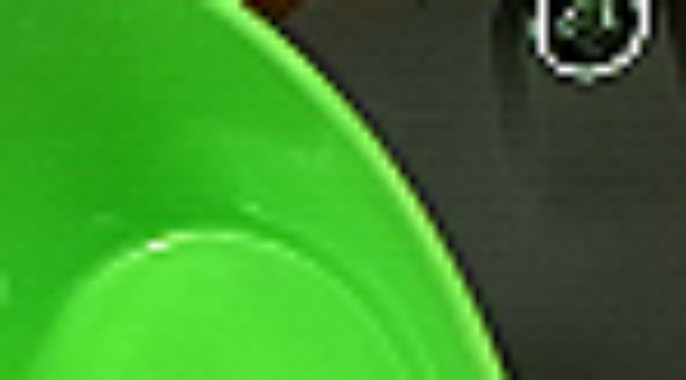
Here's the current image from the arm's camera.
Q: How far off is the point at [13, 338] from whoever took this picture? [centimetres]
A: 18.7 centimetres.
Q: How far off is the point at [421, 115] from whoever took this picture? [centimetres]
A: 48.4 centimetres.
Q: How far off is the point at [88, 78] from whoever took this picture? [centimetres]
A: 16.2 centimetres.
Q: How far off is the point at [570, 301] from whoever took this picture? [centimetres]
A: 43.7 centimetres.
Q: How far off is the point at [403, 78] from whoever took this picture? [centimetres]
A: 49.4 centimetres.
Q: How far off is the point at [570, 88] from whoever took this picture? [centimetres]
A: 44.9 centimetres.
